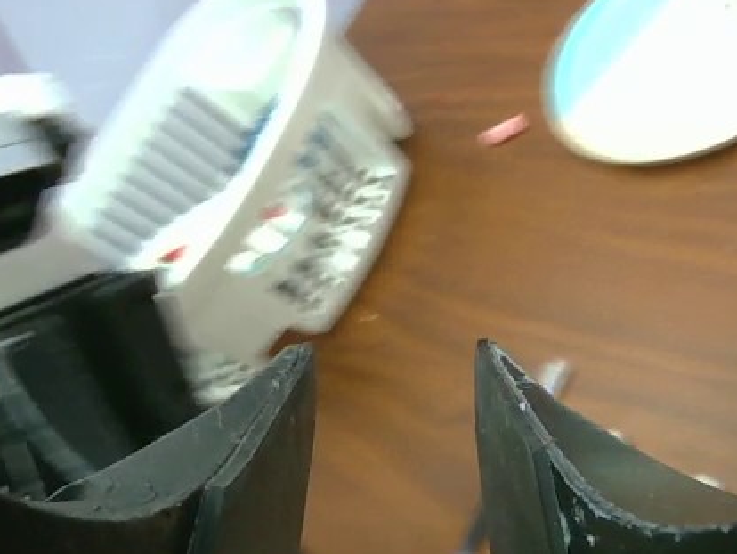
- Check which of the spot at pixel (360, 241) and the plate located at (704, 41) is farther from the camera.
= spot at pixel (360, 241)
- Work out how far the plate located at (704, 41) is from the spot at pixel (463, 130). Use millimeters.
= 208
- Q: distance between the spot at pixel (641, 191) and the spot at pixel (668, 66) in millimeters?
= 99
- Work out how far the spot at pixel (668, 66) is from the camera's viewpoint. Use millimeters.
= 483
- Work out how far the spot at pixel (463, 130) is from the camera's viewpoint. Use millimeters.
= 614
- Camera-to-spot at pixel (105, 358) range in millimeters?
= 234
